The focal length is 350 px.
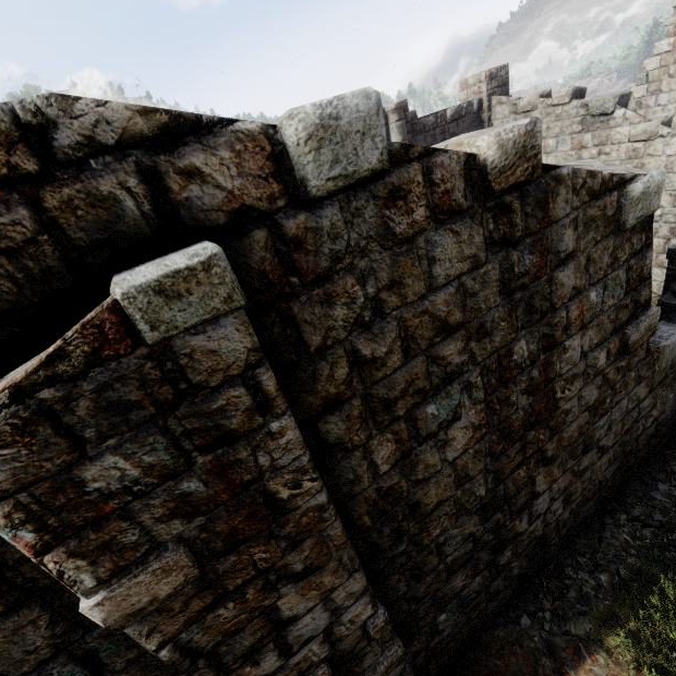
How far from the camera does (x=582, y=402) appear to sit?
471 cm

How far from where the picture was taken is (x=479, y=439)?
3.73 metres

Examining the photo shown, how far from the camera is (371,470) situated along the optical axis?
3.02 meters

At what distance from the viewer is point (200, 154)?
170 centimetres

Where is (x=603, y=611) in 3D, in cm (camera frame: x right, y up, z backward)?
(394, -406, -518)

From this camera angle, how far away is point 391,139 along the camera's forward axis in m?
12.1

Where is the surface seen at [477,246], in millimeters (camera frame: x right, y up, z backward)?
(1123, 734, -2839)

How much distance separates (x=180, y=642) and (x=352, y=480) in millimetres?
1511

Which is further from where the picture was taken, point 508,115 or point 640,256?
point 508,115

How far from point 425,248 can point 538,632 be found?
626 centimetres

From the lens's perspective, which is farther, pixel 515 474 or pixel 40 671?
pixel 515 474

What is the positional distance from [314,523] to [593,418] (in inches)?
185

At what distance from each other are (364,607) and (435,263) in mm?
2871

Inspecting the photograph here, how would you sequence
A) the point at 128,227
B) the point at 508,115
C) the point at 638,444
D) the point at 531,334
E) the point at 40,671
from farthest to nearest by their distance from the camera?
the point at 508,115, the point at 638,444, the point at 531,334, the point at 40,671, the point at 128,227

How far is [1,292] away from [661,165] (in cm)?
1474

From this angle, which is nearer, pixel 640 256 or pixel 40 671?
pixel 40 671

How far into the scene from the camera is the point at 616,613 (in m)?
5.15

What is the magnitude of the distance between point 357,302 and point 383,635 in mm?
2996

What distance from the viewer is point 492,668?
5.06 meters

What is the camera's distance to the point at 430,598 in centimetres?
425

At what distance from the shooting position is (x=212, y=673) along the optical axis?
2248mm

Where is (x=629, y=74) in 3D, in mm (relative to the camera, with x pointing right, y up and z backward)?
(49373, 44560, -60022)

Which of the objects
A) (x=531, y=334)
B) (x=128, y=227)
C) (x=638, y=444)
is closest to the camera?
(x=128, y=227)
